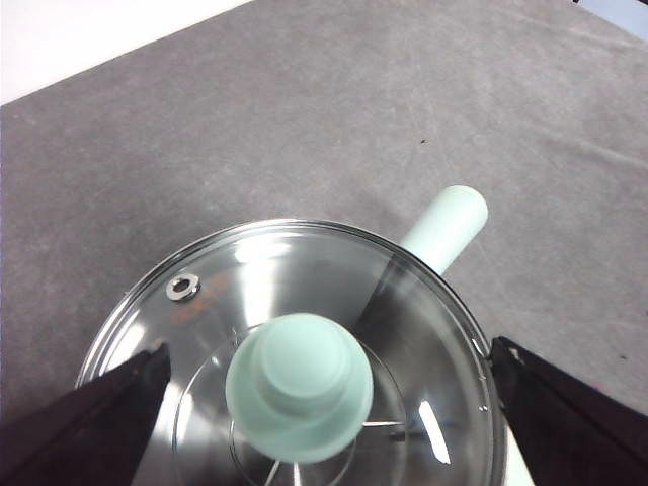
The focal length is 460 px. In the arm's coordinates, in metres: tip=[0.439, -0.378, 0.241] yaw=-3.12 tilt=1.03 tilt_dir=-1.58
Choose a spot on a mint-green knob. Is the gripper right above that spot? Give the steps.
Mint-green knob: pixel (298, 384)
Spot straight below the gripper: (332, 377)
Offset right in the image ≈ -0.010 m
Offset up in the image ≈ -0.003 m
Image right, in the arm's axes = (cos(yaw), sin(yaw)) = (cos(-3.12), sin(-3.12)) = (-1.000, -0.022)
Image up, in the arm's axes = (-sin(yaw), cos(yaw)) = (0.022, -1.000)
Move = offset right × image right + offset up × image up = -0.010 × (-1.000, -0.022) + (-0.003) × (0.022, -1.000) = (0.010, 0.003) m
Target = tip + move = (0.439, -0.378) + (0.010, 0.003) = (0.449, -0.375) m
Distance to move = √(0.010² + 0.003²) = 0.010 m
Lined up (within 0.02 m)? 0.010 < 0.02, so yes
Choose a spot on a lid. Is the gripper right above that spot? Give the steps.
Lid: pixel (417, 374)
Spot straight below the gripper: (332, 377)
Offset right in the image ≈ 0.040 m
Offset up in the image ≈ 0.024 m
Image right, in the arm's axes = (cos(yaw), sin(yaw)) = (cos(-3.12), sin(-3.12)) = (-1.000, -0.022)
Image up, in the arm's axes = (-sin(yaw), cos(yaw)) = (0.022, -1.000)
Move = offset right × image right + offset up × image up = 0.040 × (-1.000, -0.022) + 0.024 × (0.022, -1.000) = (-0.039, -0.025) m
Target = tip + move = (0.439, -0.378) + (-0.039, -0.025) = (0.400, -0.403) m
Distance to move = √((-0.039)² + (-0.025)²) = 0.046 m
Lined up (within 0.02 m)? 0.046 ≥ 0.02, so no
